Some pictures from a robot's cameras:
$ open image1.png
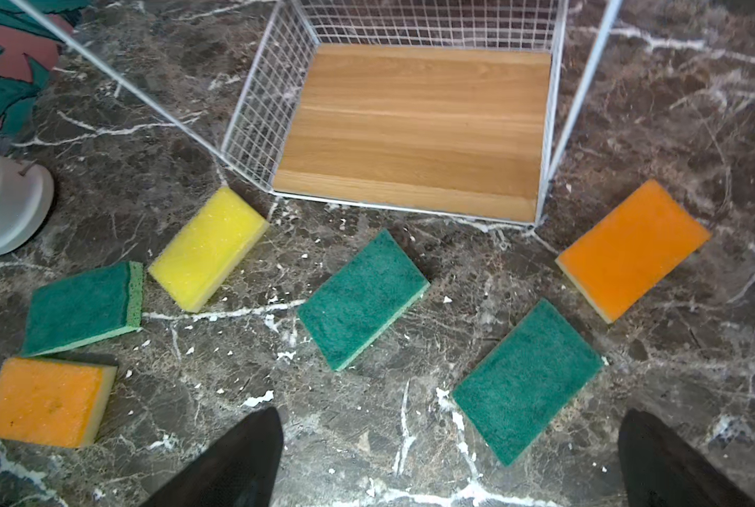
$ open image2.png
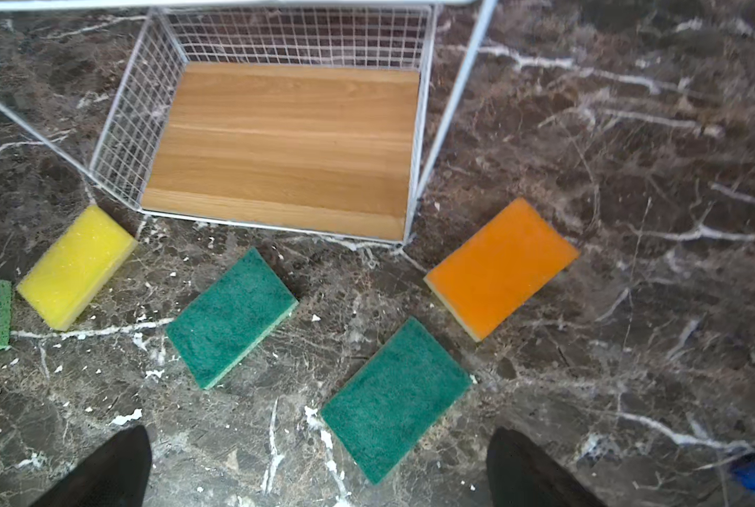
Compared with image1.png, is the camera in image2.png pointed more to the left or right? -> right
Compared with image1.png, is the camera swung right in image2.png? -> yes
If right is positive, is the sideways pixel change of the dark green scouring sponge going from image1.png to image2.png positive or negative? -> negative
